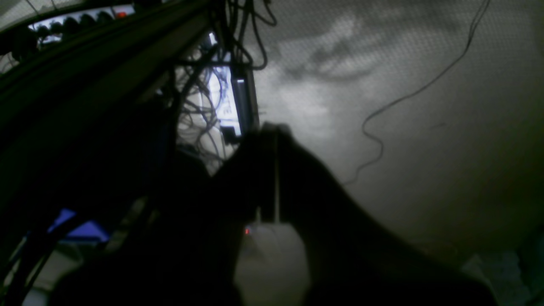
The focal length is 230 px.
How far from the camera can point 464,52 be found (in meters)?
0.55

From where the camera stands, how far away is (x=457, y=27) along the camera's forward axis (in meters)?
0.52
